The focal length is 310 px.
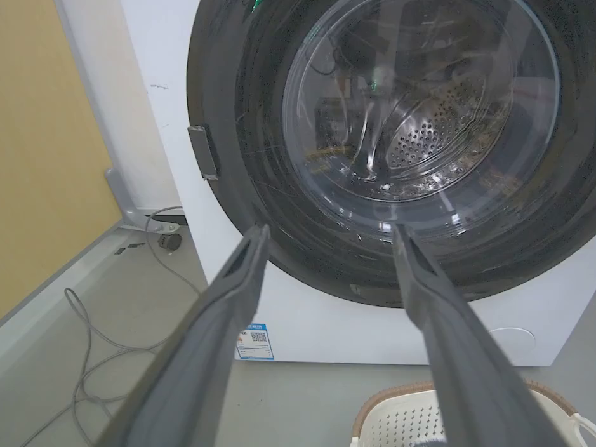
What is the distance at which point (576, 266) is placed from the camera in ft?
1.281

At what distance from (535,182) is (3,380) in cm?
106.5

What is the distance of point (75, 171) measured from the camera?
2.980 ft

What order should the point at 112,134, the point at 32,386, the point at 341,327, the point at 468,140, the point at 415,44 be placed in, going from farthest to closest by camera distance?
the point at 112,134, the point at 32,386, the point at 341,327, the point at 468,140, the point at 415,44

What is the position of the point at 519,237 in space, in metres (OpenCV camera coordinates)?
(0.271, 0.018, 0.350)

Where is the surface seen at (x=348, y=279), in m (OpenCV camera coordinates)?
(0.068, 0.078, 0.429)

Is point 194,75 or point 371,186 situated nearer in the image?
point 194,75

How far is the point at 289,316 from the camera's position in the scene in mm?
535

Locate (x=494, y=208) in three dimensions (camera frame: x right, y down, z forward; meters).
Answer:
(0.247, -0.018, 0.364)

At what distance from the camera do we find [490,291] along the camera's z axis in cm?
38.3

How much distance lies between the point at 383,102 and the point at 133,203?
997mm

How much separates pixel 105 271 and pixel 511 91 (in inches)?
43.70

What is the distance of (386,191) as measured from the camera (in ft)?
1.388

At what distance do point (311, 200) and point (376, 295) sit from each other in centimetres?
16.1

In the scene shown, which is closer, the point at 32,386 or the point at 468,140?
the point at 468,140

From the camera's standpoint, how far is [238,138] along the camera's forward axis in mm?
352

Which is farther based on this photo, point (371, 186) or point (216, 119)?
point (371, 186)

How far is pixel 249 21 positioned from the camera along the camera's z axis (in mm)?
285

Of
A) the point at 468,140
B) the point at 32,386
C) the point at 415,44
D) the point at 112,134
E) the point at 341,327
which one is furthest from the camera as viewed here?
the point at 112,134

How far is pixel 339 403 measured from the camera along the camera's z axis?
0.555 metres

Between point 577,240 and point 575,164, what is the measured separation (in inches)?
3.78

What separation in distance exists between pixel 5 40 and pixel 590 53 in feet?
3.431

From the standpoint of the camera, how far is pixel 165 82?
0.354 metres
